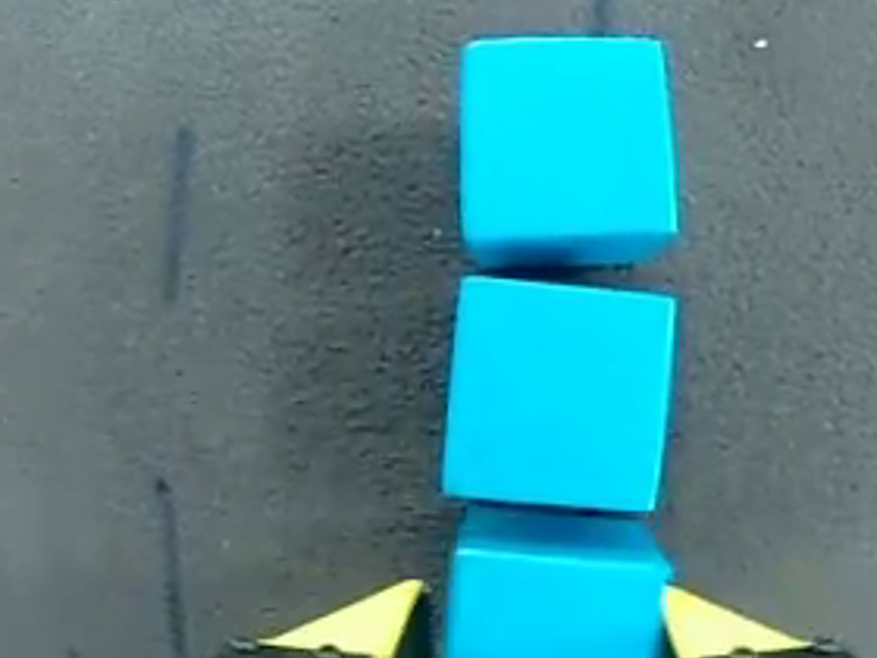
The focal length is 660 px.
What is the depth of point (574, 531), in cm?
9.4
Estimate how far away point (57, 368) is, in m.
0.113
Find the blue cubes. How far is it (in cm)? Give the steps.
Position in the image: (568, 148)
Opposite edges: (458, 151), (674, 151)
Apparent span = 674 - 458 = 216 px
Physical span: about 3.0 cm
Depth = focal length * physical span / apparent span = 660 * 3.0 / 216 = 9.2 cm
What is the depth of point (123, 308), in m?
0.114
